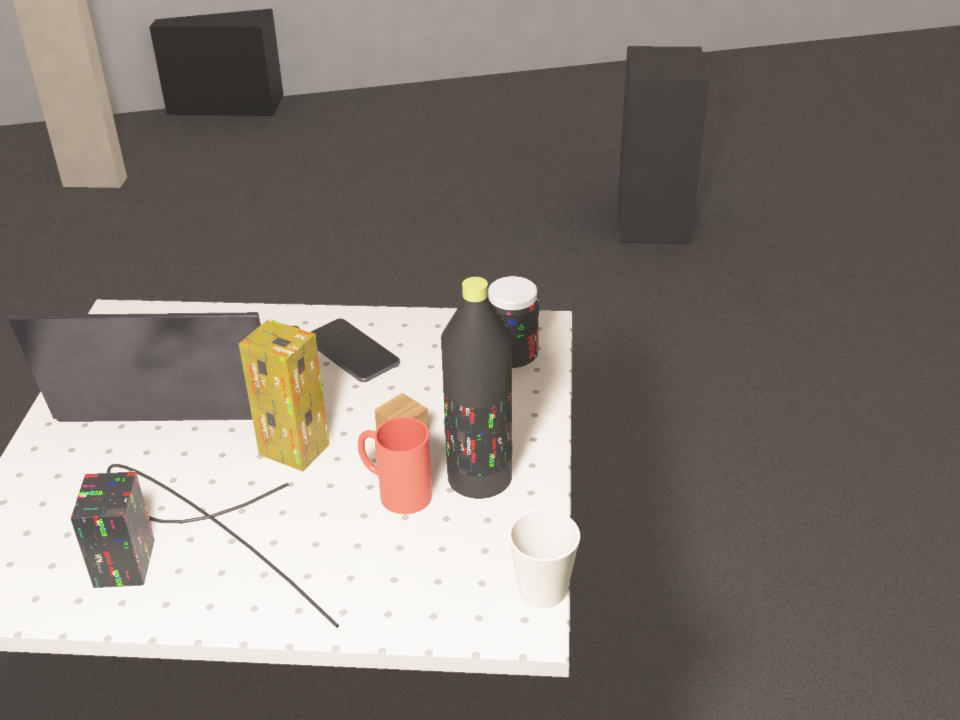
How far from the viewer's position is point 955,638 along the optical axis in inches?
93.40

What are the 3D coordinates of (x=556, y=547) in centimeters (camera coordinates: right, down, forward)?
(9.2, 22.6, 136.4)

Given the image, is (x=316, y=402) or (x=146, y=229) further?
(x=146, y=229)

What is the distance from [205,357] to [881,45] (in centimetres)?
426.1

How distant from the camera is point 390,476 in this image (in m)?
1.44

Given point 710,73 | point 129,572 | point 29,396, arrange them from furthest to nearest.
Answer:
1. point 710,73
2. point 29,396
3. point 129,572

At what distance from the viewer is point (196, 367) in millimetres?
1554

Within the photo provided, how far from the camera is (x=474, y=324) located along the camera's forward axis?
1.35 m

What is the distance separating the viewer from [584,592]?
8.174 ft

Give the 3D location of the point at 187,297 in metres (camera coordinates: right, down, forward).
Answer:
(-0.896, -0.191, 3.461)

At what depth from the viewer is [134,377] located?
1569 millimetres

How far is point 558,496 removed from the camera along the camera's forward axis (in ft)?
4.92

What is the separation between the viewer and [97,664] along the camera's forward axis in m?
2.36

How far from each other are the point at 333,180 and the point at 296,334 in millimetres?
2664

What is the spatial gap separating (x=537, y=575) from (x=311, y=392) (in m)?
0.41

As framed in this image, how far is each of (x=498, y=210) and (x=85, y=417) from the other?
2.39 meters

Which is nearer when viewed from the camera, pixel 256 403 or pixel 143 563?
pixel 143 563
